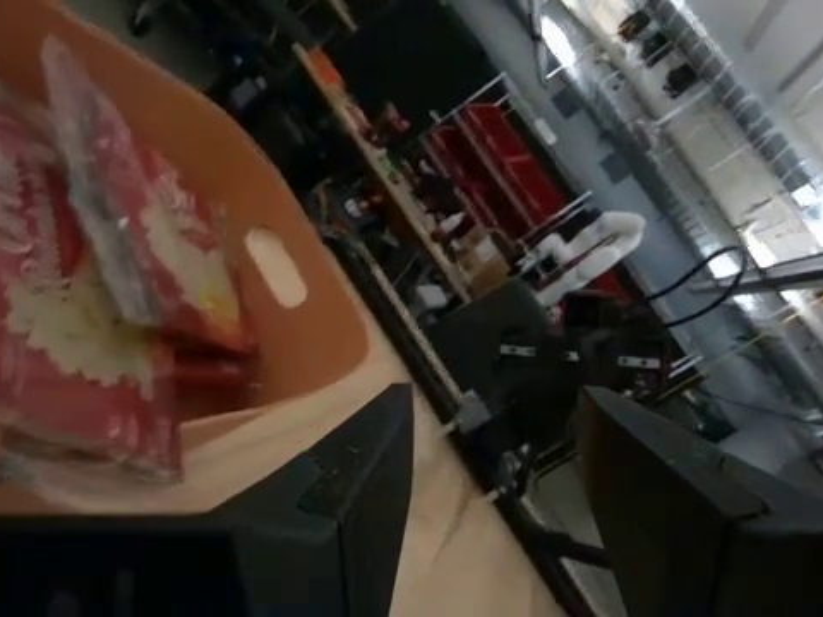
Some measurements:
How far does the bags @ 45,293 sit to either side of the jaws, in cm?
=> left: 13.5
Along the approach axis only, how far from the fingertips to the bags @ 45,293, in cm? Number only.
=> 6.4
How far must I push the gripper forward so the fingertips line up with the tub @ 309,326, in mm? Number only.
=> 228
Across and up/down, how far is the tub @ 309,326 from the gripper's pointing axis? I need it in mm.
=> left: 99, then down: 71
